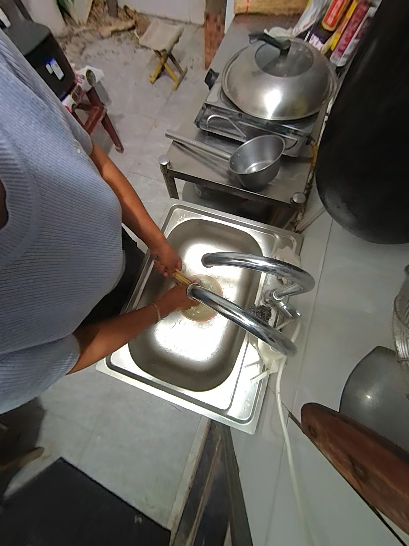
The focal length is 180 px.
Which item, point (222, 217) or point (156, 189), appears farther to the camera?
point (156, 189)

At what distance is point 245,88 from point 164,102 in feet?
5.19

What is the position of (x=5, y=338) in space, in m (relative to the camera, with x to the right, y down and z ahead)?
(-0.200, 0.066, 0.181)

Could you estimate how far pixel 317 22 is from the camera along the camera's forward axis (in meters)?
0.68

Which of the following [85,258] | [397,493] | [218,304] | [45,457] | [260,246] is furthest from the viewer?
[45,457]

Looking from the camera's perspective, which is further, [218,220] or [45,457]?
[45,457]

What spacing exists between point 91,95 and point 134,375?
1560 millimetres

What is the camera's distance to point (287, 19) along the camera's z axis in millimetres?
774

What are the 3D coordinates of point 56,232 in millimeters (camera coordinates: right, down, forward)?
(-178, -49, 215)

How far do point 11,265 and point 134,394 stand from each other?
1.16 metres

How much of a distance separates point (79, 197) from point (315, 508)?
50.0cm

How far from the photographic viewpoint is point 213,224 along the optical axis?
58.7 cm

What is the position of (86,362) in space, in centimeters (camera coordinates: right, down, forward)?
(-22.0, 16.7, 33.5)

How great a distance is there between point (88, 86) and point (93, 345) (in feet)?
4.89

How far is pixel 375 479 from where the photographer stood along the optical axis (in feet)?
0.30

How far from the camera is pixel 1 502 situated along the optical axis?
3.409 ft

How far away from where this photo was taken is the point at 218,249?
69.2 centimetres

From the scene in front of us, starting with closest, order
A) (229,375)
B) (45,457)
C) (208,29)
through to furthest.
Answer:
(229,375) < (45,457) < (208,29)

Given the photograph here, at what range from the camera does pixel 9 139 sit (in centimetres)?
17.1

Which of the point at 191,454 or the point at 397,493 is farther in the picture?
the point at 191,454

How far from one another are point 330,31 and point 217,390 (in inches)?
50.69

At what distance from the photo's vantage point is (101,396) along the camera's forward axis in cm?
113.0

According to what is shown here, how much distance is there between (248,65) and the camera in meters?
0.52
